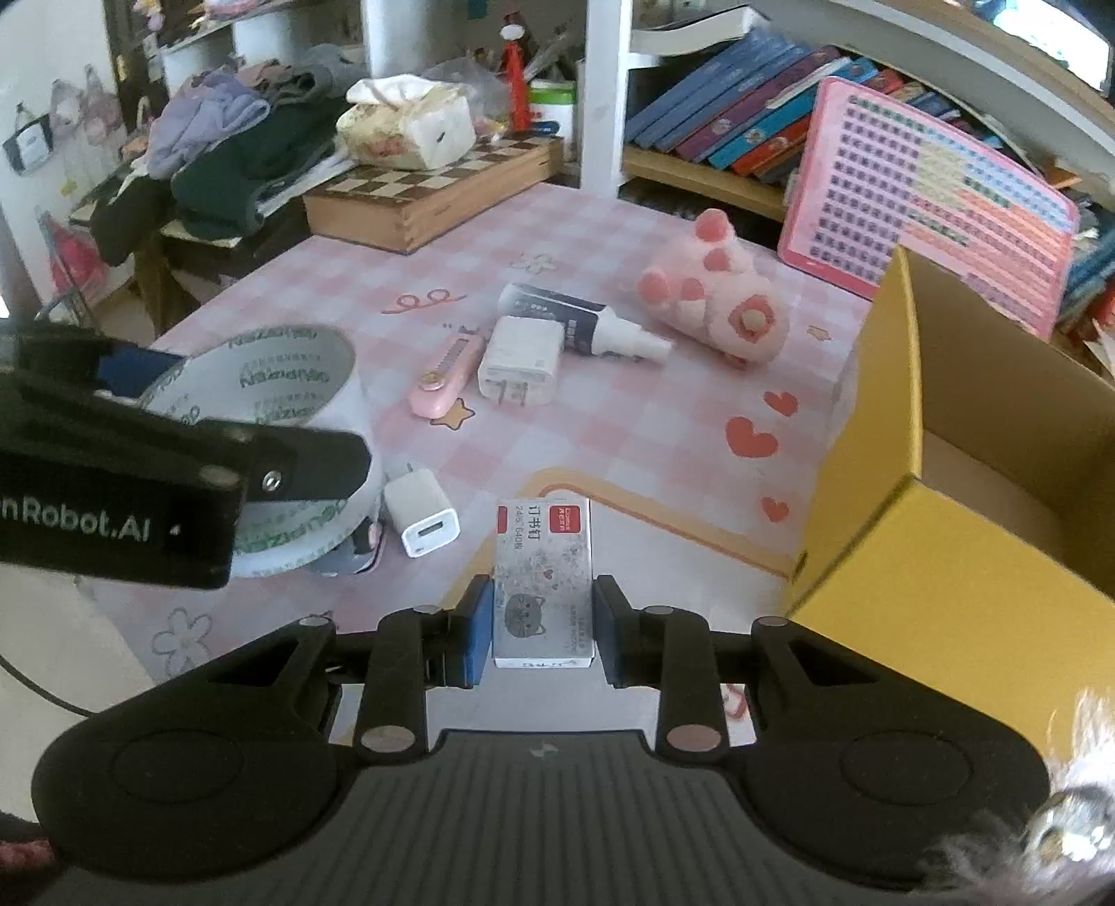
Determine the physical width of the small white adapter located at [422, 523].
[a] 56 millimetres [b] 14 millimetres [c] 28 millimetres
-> [c]
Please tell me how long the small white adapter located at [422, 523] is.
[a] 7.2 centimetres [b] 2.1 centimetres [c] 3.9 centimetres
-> [c]
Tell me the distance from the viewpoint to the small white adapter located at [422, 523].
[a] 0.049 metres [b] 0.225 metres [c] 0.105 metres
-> [b]
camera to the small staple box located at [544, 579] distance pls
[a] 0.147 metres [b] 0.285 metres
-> [a]
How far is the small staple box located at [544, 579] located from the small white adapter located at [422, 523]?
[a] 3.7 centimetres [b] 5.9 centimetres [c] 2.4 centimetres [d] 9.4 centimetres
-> [d]
